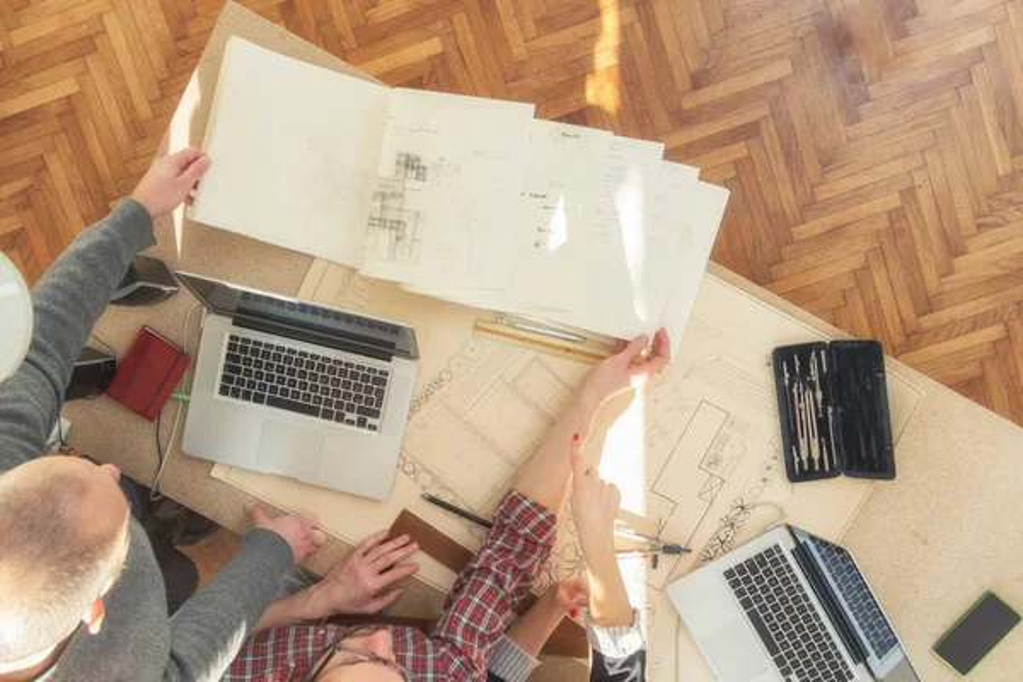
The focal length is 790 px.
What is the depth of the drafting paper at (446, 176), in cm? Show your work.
Edge pixels: (464, 95), (428, 287)
Real span across the line of sight ≈ 30.8 cm
Apparent span = √((464 − 428)² + (287 − 95)²) = 195 px
Distance from the camera = focal length × real span ÷ apparent span = 790 × 30.8 ÷ 195 = 124.8 cm
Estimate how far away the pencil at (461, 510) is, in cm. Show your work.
Edge pixels: (422, 494), (491, 526)
Real span across the line of sight ≈ 12.1 cm
Apparent span = √((491 − 422)² + (526 − 494)²) = 76 px
Distance from the camera = focal length × real span ÷ apparent span = 790 × 12.1 ÷ 76 = 125.8 cm
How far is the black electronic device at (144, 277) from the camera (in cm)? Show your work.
Edge pixels: (115, 291), (178, 290)
Real span across the line of sight ≈ 9.9 cm
Apparent span = √((178 − 115)² + (291 − 290)²) = 63 px
Distance from the camera = focal length × real span ÷ apparent span = 790 × 9.9 ÷ 63 = 124.1 cm
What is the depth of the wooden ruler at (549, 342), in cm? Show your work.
Edge pixels: (474, 323), (604, 358)
Real span across the line of sight ≈ 21.5 cm
Apparent span = √((604 − 474)² + (358 − 323)²) = 135 px
Distance from the camera = focal length × real span ÷ apparent span = 790 × 21.5 ÷ 135 = 125.8 cm
